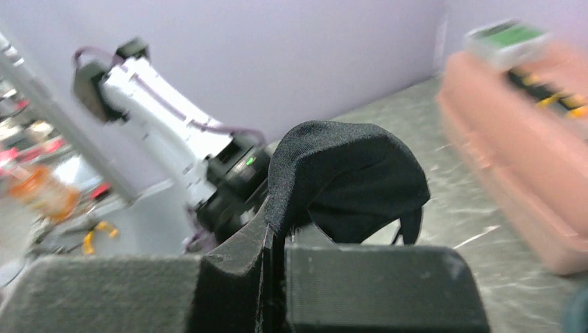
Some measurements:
As far as I can tell, the point at x=490, y=64 is 53.2 centimetres from the camera.
From the viewpoint of this photo, the point at x=367, y=115 is 86.5 centimetres away.
The z-distance from the camera to the point at x=517, y=311 is 44.3 centimetres.
The real-world distance between the point at x=167, y=73 and the point at x=490, y=64 is approximately 67.4 centimetres.
The distance from the camera to the point at x=167, y=73 is 70.2 centimetres.
The distance from the camera to the point at x=504, y=93 is 47.7 centimetres.
